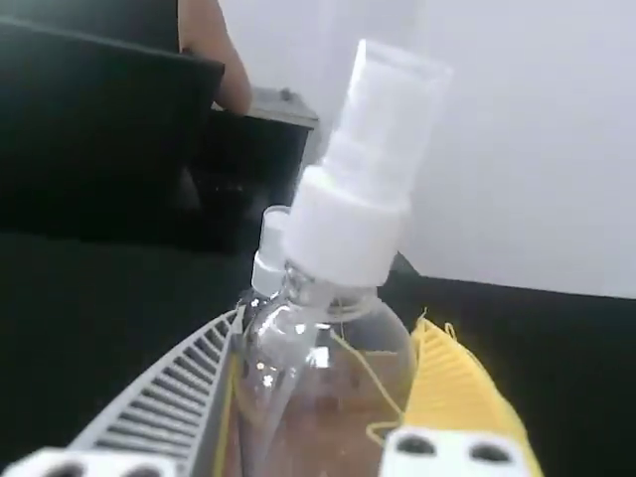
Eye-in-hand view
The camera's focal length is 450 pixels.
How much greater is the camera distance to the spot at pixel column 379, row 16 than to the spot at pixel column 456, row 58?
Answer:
The spot at pixel column 379, row 16 sits 0.249 m further back.
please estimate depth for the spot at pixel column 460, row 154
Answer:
Estimated at 1.044 m.
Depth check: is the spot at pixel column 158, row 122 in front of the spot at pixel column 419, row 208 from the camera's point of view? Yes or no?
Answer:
yes
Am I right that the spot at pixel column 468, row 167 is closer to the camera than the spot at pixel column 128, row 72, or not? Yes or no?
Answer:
no
